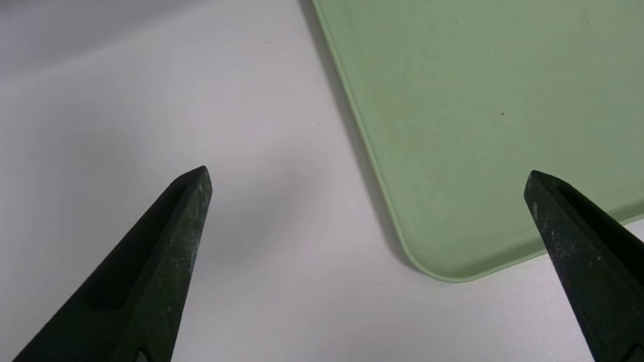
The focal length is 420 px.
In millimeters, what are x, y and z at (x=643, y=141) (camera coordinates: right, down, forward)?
(198, -24, 254)

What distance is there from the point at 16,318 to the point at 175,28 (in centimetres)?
21.1

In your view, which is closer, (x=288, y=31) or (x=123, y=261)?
(x=123, y=261)

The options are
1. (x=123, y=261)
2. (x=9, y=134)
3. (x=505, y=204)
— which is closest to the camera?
(x=123, y=261)

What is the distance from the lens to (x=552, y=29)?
26.2cm

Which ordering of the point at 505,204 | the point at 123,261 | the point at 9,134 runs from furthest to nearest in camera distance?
1. the point at 9,134
2. the point at 505,204
3. the point at 123,261

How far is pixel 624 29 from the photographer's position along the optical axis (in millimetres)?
259

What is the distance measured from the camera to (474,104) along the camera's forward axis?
0.261 meters

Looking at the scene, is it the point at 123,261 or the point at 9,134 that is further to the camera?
the point at 9,134

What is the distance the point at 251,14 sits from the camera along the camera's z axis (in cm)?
27.5

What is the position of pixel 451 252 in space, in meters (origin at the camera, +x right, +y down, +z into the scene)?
(0.079, 0.044, 0.256)

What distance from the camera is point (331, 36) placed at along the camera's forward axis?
269mm

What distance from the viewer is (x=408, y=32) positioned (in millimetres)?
267

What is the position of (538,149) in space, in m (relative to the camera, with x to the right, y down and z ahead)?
(0.134, -0.020, 0.257)

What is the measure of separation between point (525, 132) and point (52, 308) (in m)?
0.317

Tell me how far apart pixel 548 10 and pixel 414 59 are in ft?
0.294

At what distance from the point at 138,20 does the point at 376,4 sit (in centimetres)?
15.3

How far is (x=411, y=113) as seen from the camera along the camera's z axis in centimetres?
26.3

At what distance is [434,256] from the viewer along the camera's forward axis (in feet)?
0.840

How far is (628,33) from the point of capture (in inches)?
10.21

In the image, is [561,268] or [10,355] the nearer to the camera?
[561,268]

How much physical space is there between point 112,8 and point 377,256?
0.766 feet

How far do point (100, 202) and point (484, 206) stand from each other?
0.792 feet
